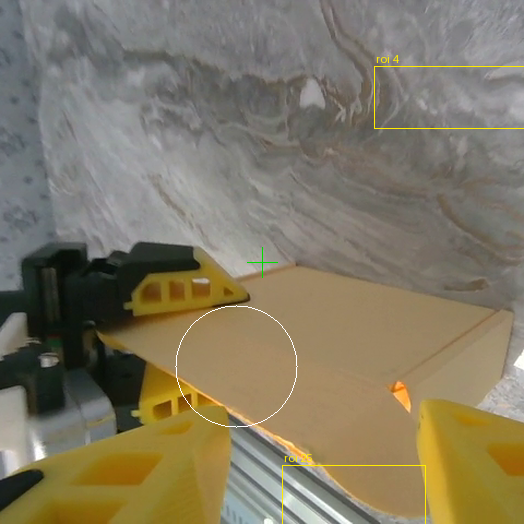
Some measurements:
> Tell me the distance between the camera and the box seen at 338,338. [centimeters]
18.4 centimeters.
